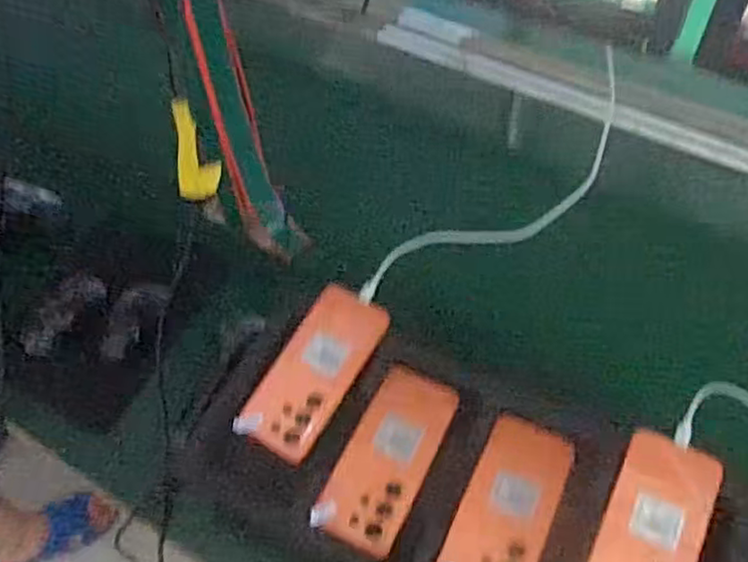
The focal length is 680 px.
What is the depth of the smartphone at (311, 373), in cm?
66.8
